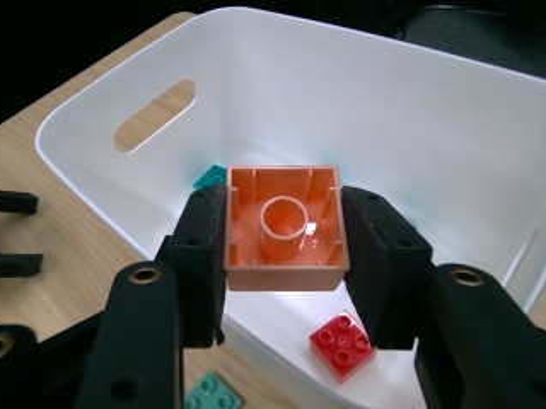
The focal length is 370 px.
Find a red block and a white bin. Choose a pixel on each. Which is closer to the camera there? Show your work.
Red block: at (343, 343), depth: about 24.0 cm
White bin: at (488, 94), depth: about 19.6 cm
Comparison: 19.6 < 24.0
Closer: white bin
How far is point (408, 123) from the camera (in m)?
0.24
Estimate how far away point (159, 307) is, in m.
0.06
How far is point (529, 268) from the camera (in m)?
0.15
